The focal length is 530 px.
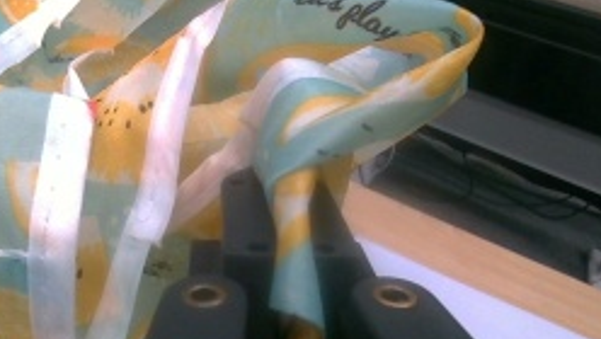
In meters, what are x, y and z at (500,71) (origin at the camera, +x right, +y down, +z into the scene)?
(0.548, -0.271, 1.576)

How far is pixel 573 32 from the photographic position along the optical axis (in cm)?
100.0

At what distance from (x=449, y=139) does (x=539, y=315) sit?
4.802ft

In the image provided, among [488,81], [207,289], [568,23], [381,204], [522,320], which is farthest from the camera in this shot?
[488,81]

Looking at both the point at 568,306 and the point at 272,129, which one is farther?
the point at 568,306

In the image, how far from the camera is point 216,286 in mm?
73

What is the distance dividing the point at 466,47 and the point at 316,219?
0.136 ft

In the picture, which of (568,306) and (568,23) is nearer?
(568,306)

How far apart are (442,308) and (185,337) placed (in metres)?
0.034

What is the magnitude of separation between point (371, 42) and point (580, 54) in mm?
1534

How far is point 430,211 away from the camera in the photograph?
5.558 feet

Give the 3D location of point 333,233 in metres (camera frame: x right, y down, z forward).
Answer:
(0.005, 0.011, 0.088)

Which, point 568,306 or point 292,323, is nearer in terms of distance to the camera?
point 292,323

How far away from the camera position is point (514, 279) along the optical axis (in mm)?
408

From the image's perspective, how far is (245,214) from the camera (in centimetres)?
9.3

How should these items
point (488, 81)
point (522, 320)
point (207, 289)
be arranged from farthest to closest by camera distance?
1. point (488, 81)
2. point (522, 320)
3. point (207, 289)

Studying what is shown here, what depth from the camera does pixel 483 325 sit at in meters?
0.341

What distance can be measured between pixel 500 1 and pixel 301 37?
985 mm

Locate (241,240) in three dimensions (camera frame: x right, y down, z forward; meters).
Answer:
(-0.010, 0.012, 0.084)

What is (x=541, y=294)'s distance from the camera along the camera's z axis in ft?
1.311

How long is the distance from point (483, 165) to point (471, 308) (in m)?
1.683

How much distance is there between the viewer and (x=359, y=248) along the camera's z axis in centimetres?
8.4

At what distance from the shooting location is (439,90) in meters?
0.100
